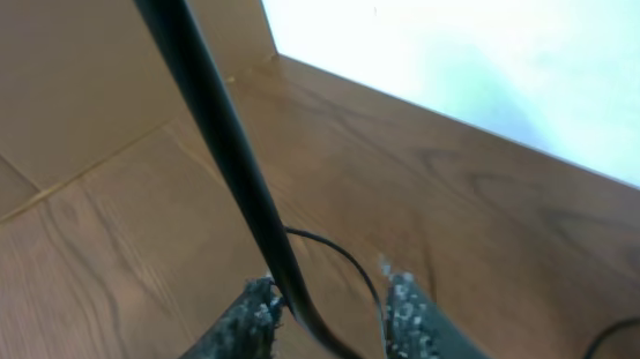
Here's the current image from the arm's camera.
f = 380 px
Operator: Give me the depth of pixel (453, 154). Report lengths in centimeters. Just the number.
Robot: 59.3
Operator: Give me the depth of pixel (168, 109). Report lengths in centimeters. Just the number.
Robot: 83.0
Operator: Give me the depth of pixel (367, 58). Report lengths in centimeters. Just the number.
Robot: 71.8
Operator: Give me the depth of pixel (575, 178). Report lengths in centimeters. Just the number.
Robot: 51.2
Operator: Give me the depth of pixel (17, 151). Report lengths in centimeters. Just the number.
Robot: 67.8
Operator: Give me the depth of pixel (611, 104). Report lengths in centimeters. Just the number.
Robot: 44.4
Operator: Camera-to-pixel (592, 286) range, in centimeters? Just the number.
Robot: 41.3
